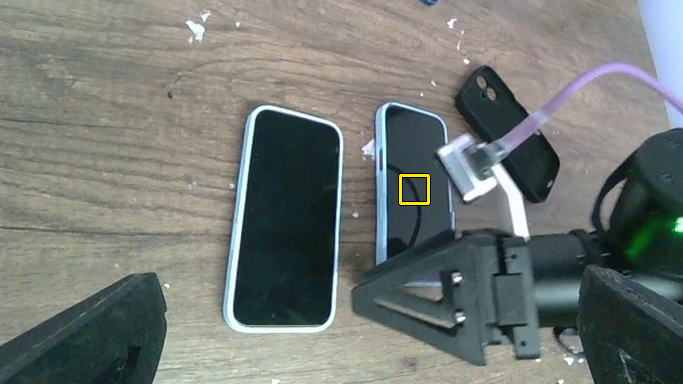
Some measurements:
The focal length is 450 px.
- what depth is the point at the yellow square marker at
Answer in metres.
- ~0.378 m.
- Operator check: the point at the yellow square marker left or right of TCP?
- Right.
